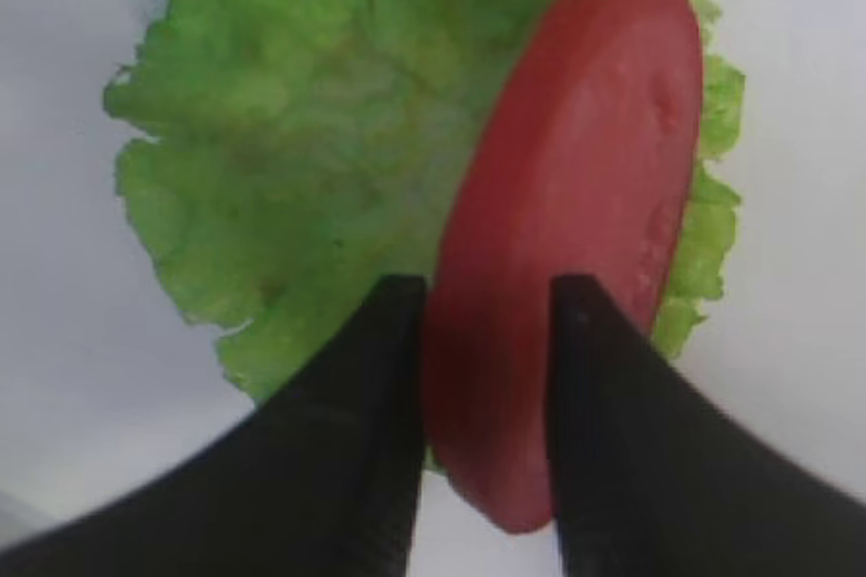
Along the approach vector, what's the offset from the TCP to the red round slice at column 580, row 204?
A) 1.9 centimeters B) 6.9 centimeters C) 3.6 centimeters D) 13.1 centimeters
A) 1.9 centimeters
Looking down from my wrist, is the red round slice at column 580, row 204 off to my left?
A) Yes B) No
B) No
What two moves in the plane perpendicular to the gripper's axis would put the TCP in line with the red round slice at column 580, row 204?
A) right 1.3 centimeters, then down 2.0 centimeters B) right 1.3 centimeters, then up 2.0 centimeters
B) right 1.3 centimeters, then up 2.0 centimeters
